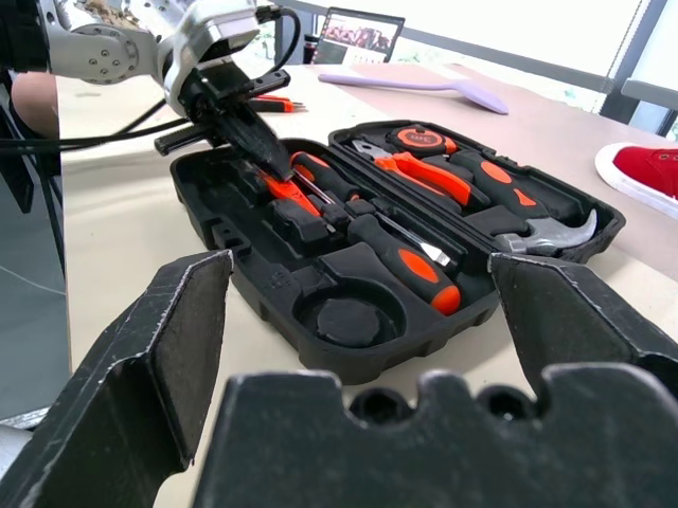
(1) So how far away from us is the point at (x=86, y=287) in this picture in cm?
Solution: 25.5 centimeters
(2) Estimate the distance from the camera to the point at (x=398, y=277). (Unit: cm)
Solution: 25.4 centimeters
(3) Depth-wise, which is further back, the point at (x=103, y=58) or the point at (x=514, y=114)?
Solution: the point at (x=514, y=114)
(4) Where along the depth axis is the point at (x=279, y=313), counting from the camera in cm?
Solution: 21.3 centimeters
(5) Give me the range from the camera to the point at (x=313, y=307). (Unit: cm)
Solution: 23.7 centimeters
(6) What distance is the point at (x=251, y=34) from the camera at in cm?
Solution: 27.8 centimeters
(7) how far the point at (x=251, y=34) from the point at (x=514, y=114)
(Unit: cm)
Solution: 52.4 centimeters
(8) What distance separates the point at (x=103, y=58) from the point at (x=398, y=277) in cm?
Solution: 27.8 centimeters
